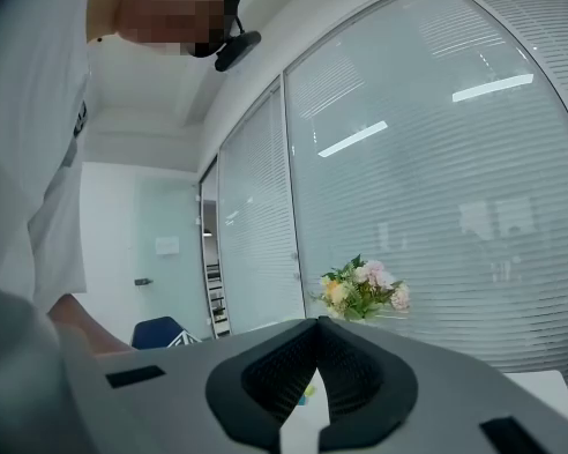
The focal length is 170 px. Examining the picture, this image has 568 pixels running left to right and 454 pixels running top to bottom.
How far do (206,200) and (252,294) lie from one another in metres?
1.77

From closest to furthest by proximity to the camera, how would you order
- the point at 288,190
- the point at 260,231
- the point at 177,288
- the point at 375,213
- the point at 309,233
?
the point at 375,213, the point at 309,233, the point at 288,190, the point at 260,231, the point at 177,288

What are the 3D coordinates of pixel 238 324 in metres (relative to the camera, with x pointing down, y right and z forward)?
(0.814, -0.409, 1.382)

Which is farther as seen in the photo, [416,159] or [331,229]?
[331,229]

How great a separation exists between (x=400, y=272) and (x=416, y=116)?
0.50 metres

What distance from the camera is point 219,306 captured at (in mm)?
2302

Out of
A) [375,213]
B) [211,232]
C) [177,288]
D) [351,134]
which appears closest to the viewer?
[375,213]

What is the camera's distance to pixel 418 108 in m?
0.39

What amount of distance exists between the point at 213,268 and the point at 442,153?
2.59 metres

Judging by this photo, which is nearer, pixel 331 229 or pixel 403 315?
pixel 403 315

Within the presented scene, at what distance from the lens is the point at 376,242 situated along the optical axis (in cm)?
51.3

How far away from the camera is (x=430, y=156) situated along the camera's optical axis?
0.38 m

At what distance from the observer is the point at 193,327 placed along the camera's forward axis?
204.6cm

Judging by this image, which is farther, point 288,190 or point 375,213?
point 288,190

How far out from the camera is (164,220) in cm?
213.6

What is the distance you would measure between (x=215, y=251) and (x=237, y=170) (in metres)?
1.41

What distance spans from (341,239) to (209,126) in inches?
96.70

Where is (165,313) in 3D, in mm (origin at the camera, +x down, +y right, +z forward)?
(1038, -1500, 1894)

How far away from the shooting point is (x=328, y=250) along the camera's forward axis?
26.45 inches

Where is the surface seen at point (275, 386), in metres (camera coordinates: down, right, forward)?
(0.076, -0.007, 0.067)

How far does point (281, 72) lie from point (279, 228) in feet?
3.36

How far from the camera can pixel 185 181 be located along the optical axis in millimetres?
2397

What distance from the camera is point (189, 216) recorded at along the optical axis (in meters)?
2.35
